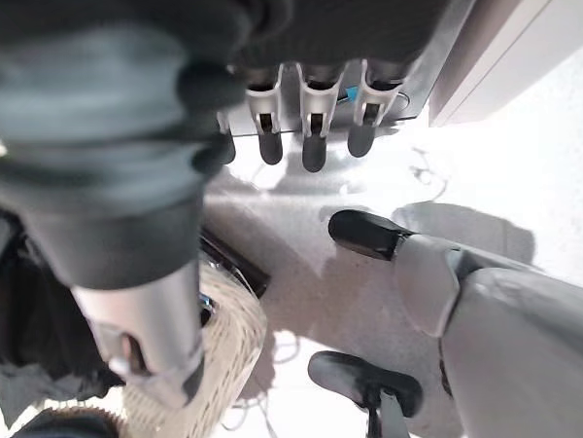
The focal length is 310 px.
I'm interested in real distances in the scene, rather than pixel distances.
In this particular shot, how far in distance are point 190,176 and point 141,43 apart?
2.3cm

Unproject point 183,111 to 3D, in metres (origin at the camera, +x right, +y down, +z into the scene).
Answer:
(-0.019, -0.018, 0.053)

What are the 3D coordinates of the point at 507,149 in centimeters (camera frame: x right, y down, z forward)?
(37.2, -11.9, 55.8)

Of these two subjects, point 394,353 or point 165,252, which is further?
point 394,353

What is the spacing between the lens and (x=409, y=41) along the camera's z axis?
0.244 ft

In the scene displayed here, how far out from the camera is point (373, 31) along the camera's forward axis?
0.07m

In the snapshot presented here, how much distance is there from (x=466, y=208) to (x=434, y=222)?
0.190ft

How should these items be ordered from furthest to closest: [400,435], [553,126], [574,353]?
1. [553,126]
2. [400,435]
3. [574,353]

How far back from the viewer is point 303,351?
1.974ft

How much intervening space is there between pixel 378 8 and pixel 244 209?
1.803 ft

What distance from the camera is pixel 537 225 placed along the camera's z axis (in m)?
0.56

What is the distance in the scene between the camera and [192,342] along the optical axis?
0.08 metres

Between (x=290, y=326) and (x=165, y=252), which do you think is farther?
(x=290, y=326)

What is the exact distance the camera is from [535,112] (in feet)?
1.81

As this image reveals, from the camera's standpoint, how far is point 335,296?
23.26 inches

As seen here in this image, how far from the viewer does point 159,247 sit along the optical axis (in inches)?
2.42

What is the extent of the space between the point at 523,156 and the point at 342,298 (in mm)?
397

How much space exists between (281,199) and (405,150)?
24.1cm

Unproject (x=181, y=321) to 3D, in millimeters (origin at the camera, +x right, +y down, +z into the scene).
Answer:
(-28, 26, 75)

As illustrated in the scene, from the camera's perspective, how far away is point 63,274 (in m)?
0.06

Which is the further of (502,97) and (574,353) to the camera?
(502,97)

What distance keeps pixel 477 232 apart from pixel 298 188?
32.8cm

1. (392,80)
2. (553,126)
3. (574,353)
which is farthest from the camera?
(553,126)
